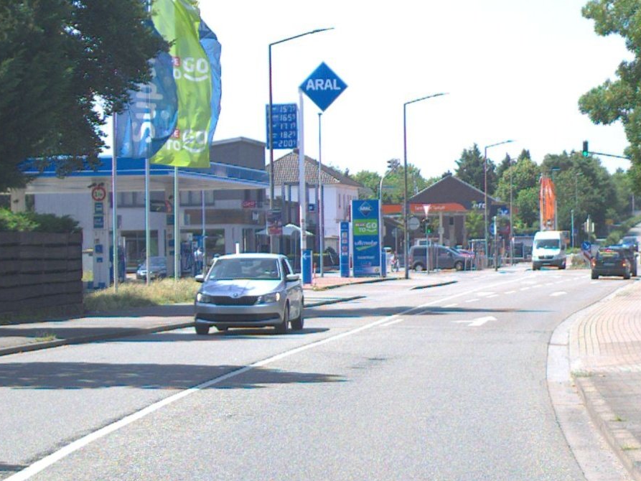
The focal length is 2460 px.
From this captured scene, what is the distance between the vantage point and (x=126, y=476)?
627 inches

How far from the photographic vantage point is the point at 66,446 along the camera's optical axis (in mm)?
18334

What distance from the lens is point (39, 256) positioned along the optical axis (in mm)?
51879

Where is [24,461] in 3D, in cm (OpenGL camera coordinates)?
(-204, -151, -1693)

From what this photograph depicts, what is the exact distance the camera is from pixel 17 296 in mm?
50327

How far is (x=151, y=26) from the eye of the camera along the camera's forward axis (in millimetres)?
58440

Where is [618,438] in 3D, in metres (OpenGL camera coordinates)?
(2.43, -1.61, -20.01)

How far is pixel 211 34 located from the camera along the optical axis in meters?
72.3

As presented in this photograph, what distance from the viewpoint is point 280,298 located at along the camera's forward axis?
44440mm

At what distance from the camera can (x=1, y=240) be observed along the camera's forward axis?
4882 centimetres

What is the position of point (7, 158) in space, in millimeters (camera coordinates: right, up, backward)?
(-5484, 1428, -43262)

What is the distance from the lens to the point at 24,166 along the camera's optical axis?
43420 millimetres
